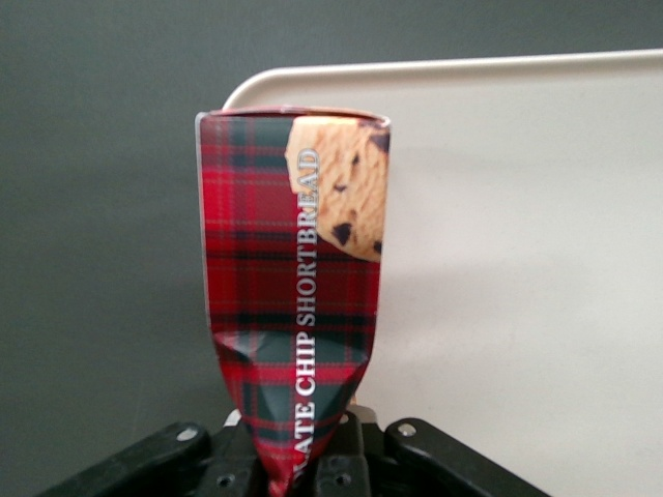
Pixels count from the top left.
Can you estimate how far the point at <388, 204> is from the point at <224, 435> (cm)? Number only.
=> 13.0
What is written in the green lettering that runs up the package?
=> The lettering is white or silver, not green; it reads "...LATE CHIP SHORTBREAD"
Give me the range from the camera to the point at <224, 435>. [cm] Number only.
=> 11.4
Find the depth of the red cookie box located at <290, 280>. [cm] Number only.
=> 9.6
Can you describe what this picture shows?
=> A black gripper holds a red tartan package of chocolate chip shortbread in front of a pale tray on a dark grey surface.
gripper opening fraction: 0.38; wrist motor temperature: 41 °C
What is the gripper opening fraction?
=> 0.38
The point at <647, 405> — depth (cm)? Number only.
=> 21.7
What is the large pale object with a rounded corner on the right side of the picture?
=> A cream-coloured tray
